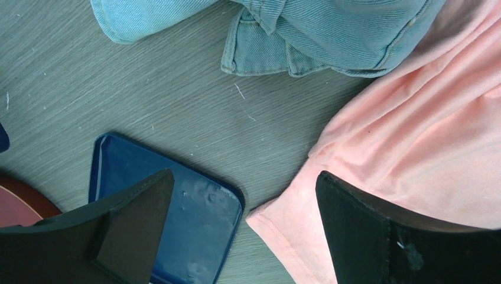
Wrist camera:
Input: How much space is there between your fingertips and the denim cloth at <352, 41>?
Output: 9.9cm away.
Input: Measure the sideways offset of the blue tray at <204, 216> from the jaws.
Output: Around 4.5cm to the left.
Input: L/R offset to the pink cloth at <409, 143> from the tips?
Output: Best guess: 12.9cm to the right.
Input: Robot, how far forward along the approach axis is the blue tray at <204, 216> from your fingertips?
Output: Something like 4.1cm.
